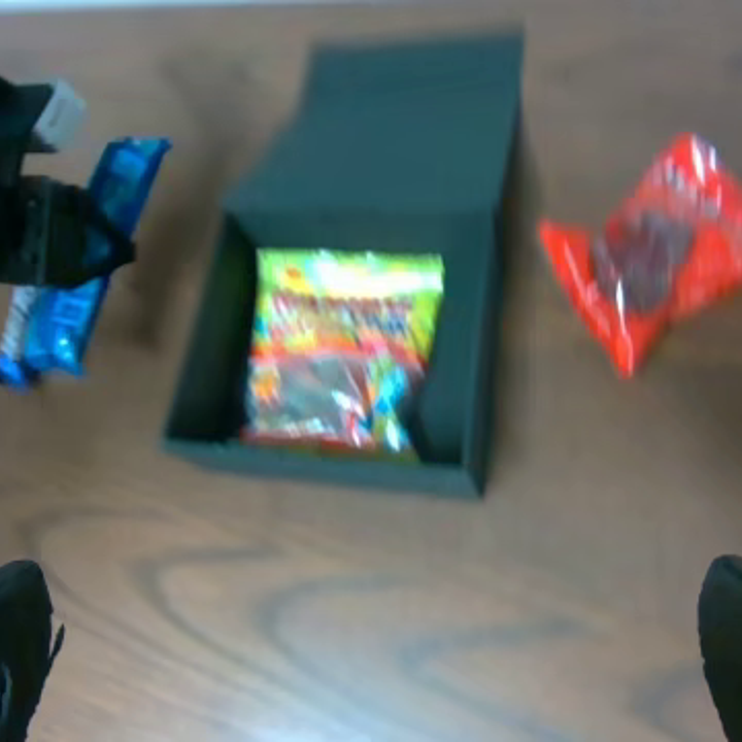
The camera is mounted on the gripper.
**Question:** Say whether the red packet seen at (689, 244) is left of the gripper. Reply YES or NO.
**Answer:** NO

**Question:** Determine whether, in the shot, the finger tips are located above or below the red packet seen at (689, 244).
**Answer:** Below.

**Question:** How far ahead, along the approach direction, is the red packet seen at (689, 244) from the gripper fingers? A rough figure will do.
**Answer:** About 35 centimeters.

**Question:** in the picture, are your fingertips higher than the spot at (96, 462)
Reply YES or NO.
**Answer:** NO.

